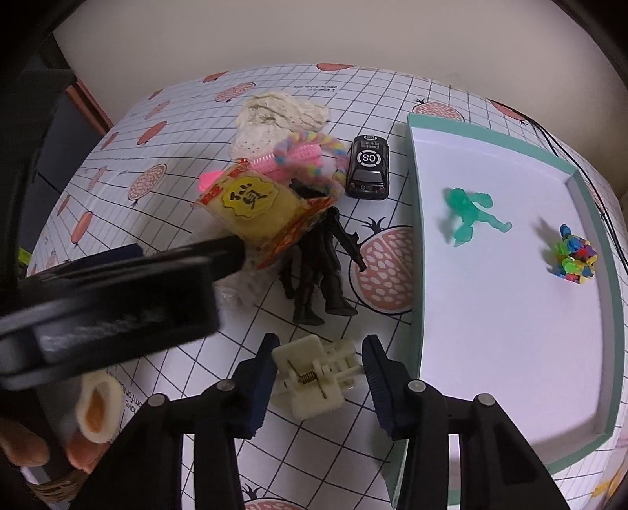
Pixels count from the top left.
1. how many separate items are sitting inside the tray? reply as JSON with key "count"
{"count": 2}
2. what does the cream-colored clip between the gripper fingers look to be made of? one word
plastic
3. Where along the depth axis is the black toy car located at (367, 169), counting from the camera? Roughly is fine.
16 centimetres
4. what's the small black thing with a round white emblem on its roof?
a toy car
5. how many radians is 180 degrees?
180 degrees is pi radians, or about 3.14159.
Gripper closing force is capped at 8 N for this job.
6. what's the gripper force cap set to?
The gripper closing force is capped at 8 N.
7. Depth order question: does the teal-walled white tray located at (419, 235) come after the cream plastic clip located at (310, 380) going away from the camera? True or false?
true
